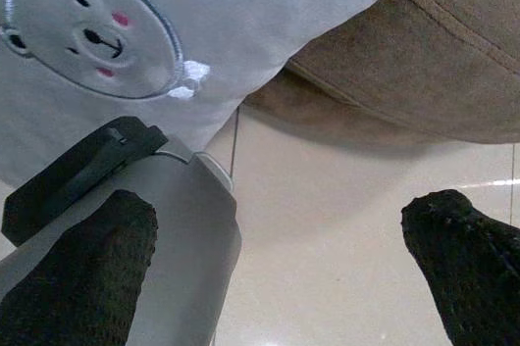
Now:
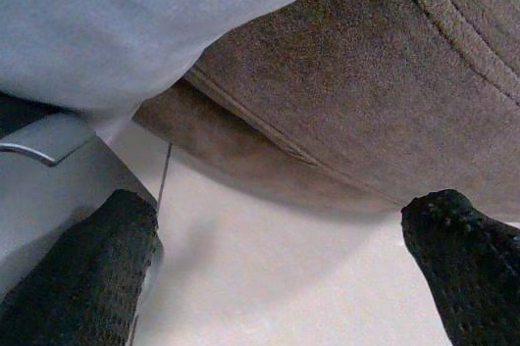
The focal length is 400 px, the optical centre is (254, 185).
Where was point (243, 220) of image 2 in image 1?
[297, 159]
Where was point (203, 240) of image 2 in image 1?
[267, 177]
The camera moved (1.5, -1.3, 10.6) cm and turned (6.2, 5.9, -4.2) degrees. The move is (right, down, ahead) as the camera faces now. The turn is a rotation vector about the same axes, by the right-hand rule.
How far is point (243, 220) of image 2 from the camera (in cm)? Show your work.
In image 1: (297, 159)
Lens distortion: small
With the camera's turn undone = (297, 159) rotated by (-6.2, -5.9, 4.2) degrees = (256, 204)
Parallax in y = 204 − 220 = -16 px
Pixels from centre = 204 − 185 = 19 px
Depth = (focal length × move down − pixels from centre × move ahead) ÷ parallax = (400 × (-1.3) − 19 × 10.6) ÷ (-16) = (-520 − 201.4) ÷ (-16) = -721.4 ÷ (-16) = 45.1 cm
